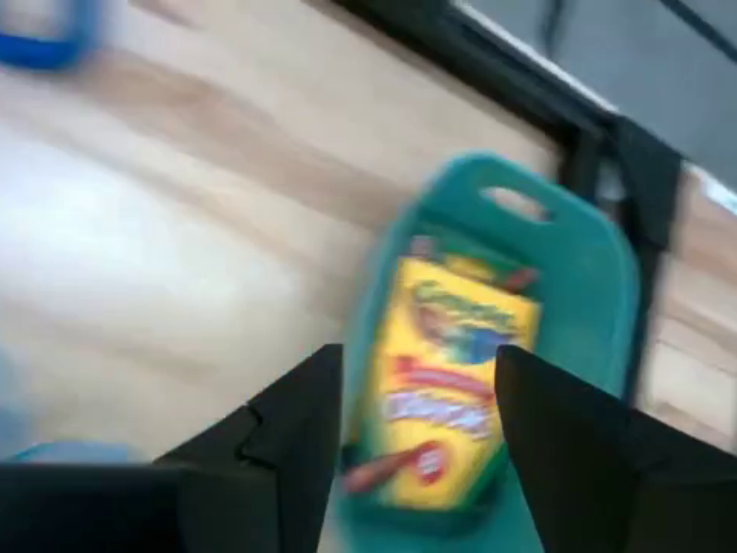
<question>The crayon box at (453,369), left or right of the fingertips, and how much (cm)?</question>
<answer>2.3 centimetres to the right</answer>
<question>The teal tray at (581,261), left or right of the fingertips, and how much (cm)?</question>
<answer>8.2 centimetres to the right</answer>
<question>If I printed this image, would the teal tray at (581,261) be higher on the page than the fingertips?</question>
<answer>yes</answer>
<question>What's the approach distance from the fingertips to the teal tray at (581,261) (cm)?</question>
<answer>11.5 centimetres</answer>
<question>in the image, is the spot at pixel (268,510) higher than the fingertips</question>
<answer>no</answer>
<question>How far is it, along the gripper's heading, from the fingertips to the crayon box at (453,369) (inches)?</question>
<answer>3.5 inches</answer>
